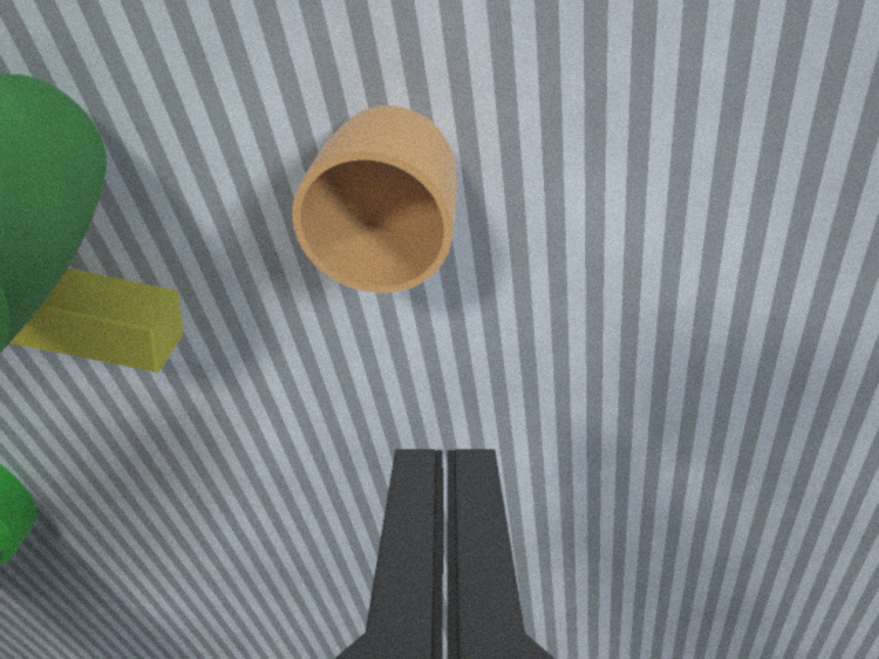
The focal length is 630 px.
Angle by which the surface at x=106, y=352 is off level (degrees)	0°
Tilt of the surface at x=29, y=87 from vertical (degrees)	18°
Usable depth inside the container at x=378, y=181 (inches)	1.1 in
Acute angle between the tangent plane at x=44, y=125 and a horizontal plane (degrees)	77°
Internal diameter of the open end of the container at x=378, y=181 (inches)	1.3 in
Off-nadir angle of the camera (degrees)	40°
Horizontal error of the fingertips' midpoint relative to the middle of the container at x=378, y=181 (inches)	1.0 in
